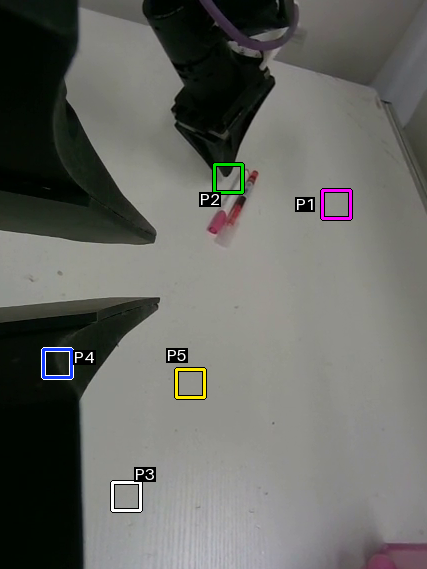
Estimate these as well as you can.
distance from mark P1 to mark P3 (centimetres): 43.9
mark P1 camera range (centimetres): 54.9
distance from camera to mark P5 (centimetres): 35.6
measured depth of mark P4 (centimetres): 4.1
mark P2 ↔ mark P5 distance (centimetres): 28.1
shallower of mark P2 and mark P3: mark P3
